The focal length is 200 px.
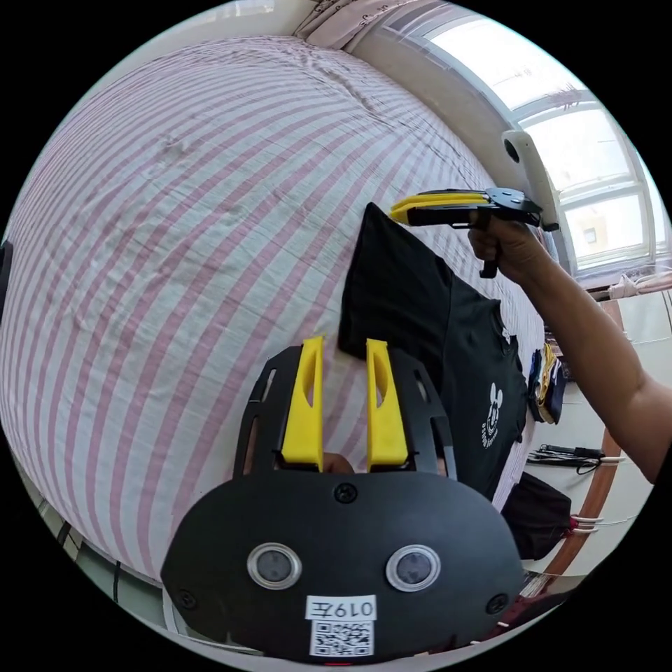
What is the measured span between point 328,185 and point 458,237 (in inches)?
11.98

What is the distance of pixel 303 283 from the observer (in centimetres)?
17.4

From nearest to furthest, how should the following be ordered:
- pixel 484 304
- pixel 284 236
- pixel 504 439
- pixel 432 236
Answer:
1. pixel 284 236
2. pixel 432 236
3. pixel 484 304
4. pixel 504 439

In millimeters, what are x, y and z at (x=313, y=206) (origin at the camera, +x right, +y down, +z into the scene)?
(-27, -144, 184)

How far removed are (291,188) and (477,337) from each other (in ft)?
1.26

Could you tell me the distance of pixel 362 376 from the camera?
7.87 inches

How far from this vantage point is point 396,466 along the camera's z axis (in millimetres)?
60

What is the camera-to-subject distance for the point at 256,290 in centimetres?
15.2

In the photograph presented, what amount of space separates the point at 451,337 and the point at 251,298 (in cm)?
27.9

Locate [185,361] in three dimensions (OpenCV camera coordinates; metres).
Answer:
(-0.116, 0.016, 0.123)

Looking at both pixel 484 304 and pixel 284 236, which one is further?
pixel 484 304

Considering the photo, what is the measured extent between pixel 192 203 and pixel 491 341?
0.53 meters

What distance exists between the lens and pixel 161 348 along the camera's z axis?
4.48 inches

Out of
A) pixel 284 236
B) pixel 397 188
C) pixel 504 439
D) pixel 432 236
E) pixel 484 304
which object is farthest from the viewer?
pixel 504 439

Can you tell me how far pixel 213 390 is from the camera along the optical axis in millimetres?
131

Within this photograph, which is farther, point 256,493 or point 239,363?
point 239,363

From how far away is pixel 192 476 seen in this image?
11.6 centimetres

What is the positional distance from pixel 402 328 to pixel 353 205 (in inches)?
6.47

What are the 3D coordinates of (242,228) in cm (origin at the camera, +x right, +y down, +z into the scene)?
(-8.6, -9.9, 14.7)

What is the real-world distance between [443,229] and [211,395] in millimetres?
430

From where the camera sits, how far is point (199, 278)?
13.0 cm

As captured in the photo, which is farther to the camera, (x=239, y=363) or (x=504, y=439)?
(x=504, y=439)

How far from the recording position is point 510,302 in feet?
1.52
